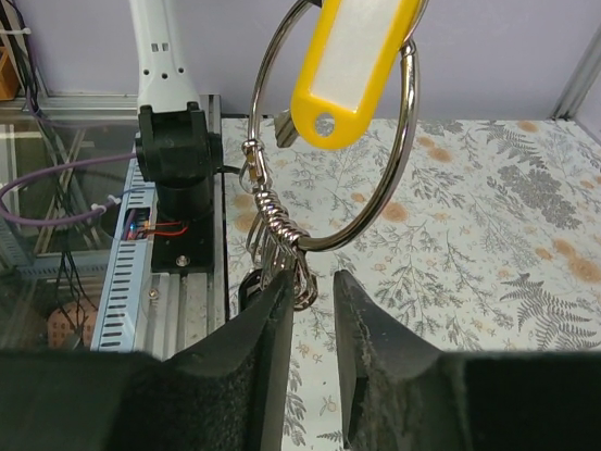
Point (301, 208) lies at roughly 59 cm from the camera.
The depth of point (51, 124) is 70 cm.
When point (204, 274) and point (257, 338) are compared by distance to the camera, the closer is point (257, 338).
The estimated depth of point (437, 343) from the camera is 45 cm.
The vector from point (437, 343) to point (251, 45) has a length of 56 cm.
In this image, the depth of point (445, 313) is roughly 48 cm.
The distance from the camera to point (251, 45) is 72 cm.
The actual distance between point (51, 124) and point (301, 208) is close to 45 cm.
